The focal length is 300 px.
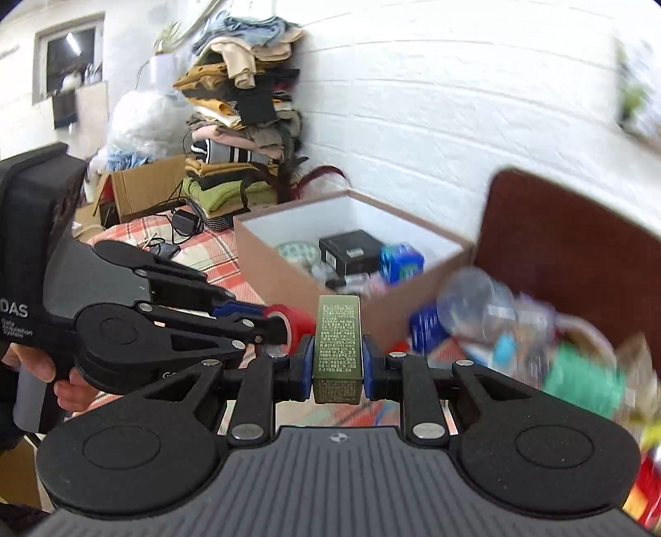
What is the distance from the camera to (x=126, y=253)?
0.538ft

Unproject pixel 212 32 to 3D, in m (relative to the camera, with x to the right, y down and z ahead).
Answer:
(-0.292, -0.543, 0.515)

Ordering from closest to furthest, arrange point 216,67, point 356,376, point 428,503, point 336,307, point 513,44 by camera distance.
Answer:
point 428,503
point 356,376
point 336,307
point 513,44
point 216,67

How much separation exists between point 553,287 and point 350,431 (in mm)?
411

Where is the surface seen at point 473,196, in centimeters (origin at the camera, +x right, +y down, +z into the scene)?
(20.4, -10.9, 43.3)

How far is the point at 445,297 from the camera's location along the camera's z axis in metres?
0.400

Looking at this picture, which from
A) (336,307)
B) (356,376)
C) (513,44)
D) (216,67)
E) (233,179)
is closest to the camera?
(356,376)

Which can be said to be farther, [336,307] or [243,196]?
[243,196]

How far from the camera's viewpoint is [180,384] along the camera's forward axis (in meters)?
0.075

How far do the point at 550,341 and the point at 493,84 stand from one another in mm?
345

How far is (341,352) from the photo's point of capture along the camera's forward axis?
0.119 metres

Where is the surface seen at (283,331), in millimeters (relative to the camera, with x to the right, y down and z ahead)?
(-33, 39, 180)

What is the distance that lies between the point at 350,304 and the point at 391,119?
46.6 cm

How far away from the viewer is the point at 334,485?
0.043 m

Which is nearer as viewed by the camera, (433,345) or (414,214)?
(433,345)

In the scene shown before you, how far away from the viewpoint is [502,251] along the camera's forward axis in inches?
16.00

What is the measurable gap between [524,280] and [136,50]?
7.658 ft

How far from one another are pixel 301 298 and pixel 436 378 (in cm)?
31.0

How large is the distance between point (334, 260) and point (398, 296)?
228mm

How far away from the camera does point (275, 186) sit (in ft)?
2.134

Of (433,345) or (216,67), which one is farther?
(216,67)

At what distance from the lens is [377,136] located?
540mm

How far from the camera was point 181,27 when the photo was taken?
3.696ft
